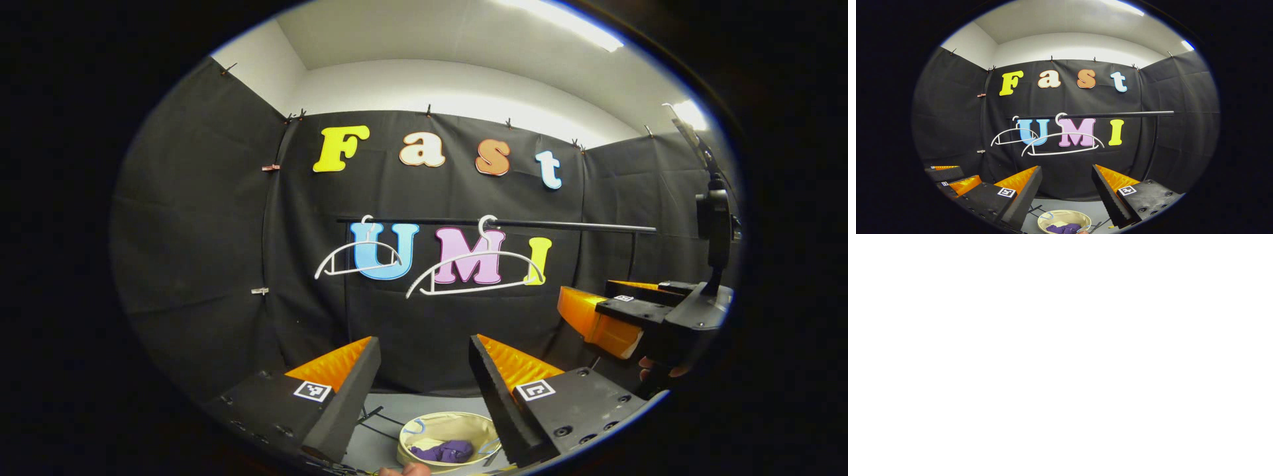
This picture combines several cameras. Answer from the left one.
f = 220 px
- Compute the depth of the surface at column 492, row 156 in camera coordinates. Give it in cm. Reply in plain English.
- Maybe 105 cm.
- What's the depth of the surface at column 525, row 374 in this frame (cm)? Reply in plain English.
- The camera is 8 cm from the surface at column 525, row 374.
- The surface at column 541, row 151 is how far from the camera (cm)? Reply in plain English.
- Roughly 106 cm from the viewpoint.
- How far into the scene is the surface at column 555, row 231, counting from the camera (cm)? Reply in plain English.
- Maybe 100 cm.
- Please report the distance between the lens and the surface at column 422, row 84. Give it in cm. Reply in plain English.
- It's roughly 111 cm from the lens.
